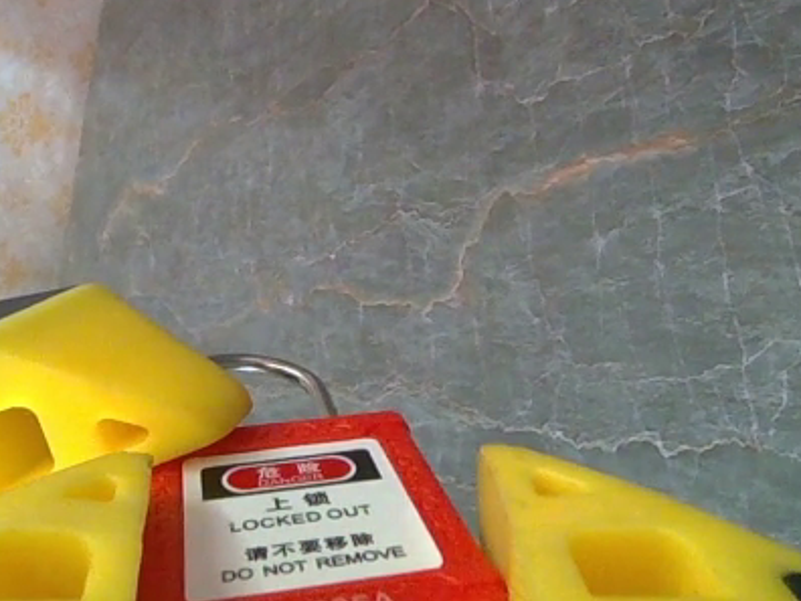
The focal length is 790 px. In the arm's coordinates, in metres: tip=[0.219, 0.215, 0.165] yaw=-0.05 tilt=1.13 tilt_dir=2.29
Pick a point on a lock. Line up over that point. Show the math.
Lock: pixel (310, 551)
Spot straight below the gripper: (332, 487)
Offset right in the picture ≈ 0.007 m (measured parallel to the ground, though from here the point appears left of the landing spot)
Offset up in the picture ≈ -0.005 m
Picture right, in the arm's axes = (cos(yaw), sin(yaw)) = (cos(-0.05), sin(-0.05)) = (0.999, -0.050)
Picture up, in the arm's axes = (-sin(yaw), cos(yaw)) = (0.050, 0.999)
Move = offset right × picture right + offset up × picture up = 0.007 × (0.999, -0.050) + (-0.005) × (0.050, 0.999) = (0.007, -0.005) m
New position = tip + move = (0.219, 0.215) + (0.007, -0.005) = (0.226, 0.210) m
Length of the move = √(0.007² + (-0.005)²) = 0.009 m
Lined up before moving (within 0.02 m)? 0.009 < 0.02, so yes
